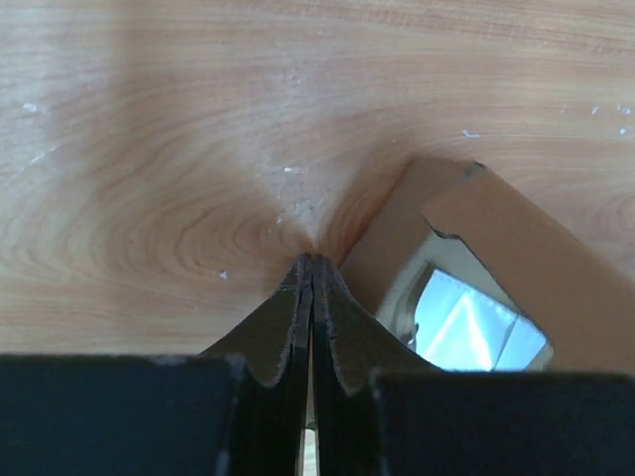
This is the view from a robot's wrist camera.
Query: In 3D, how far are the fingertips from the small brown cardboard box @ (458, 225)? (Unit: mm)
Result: 45 millimeters in a straight line.
